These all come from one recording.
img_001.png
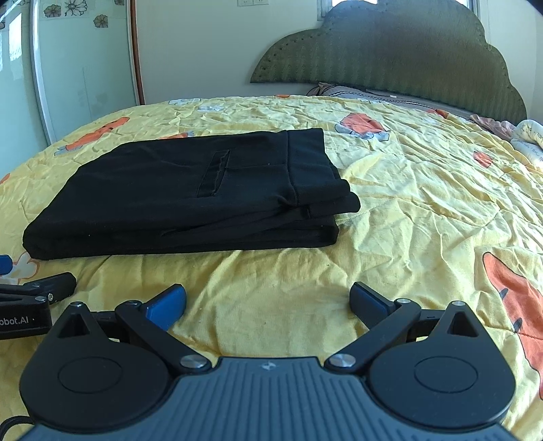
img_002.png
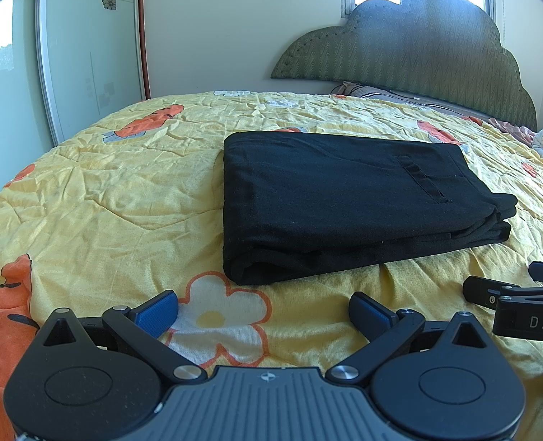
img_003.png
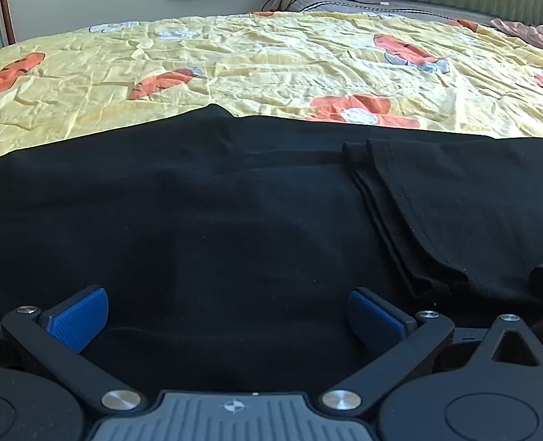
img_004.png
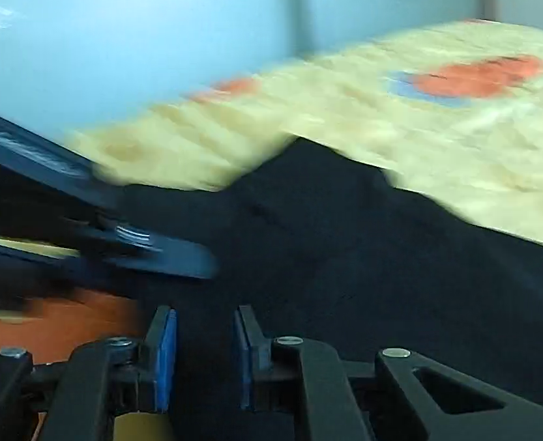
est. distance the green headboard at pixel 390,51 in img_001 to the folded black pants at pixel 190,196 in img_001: 60 in.
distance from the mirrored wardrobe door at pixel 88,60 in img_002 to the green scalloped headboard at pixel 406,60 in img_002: 64 in.
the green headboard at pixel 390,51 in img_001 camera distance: 42 in.
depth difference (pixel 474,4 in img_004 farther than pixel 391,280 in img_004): 48 in.
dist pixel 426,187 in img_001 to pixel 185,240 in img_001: 10 in.
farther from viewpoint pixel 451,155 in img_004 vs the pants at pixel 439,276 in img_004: Pixel 451,155 in img_004.
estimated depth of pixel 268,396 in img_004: 4 in.
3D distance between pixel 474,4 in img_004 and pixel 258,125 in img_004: 55 in.
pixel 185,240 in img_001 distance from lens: 6 in.
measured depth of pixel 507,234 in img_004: 10 in.
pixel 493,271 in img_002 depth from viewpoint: 6 in.
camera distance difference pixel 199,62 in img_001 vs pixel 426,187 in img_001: 39 in.
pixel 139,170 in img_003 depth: 8 in.
